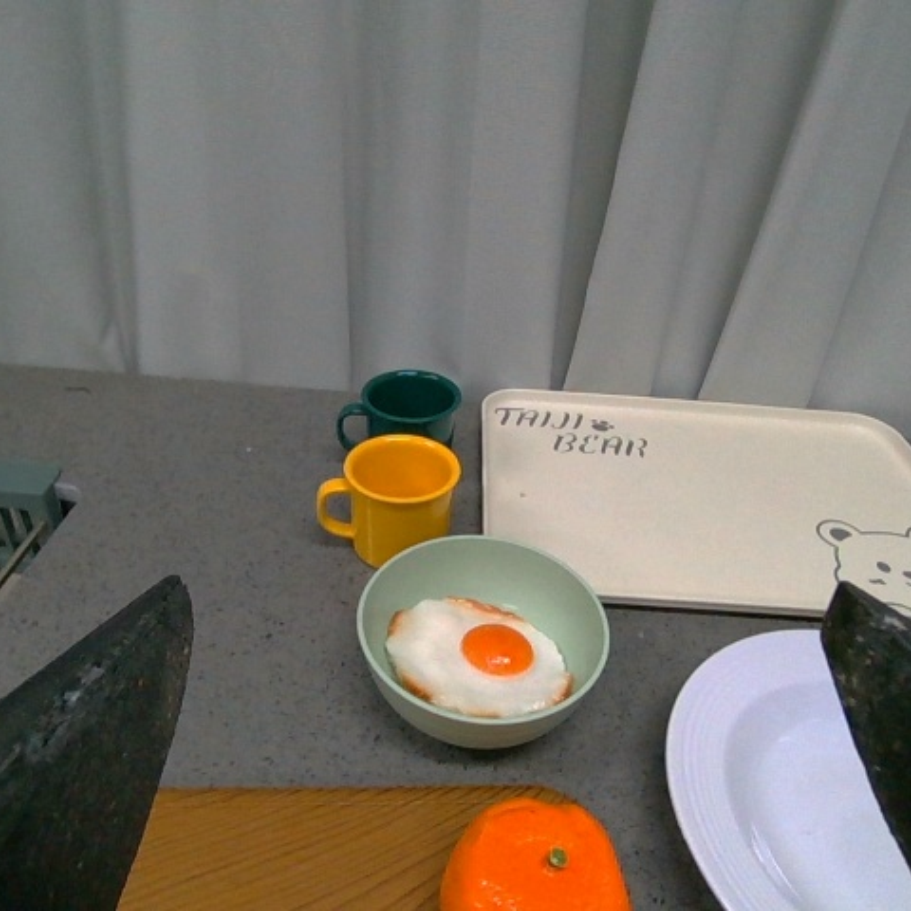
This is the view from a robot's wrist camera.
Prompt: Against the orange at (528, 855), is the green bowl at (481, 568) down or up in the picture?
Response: up

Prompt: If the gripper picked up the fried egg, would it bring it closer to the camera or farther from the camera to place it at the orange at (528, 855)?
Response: closer

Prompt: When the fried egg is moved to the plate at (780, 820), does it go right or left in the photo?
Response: right

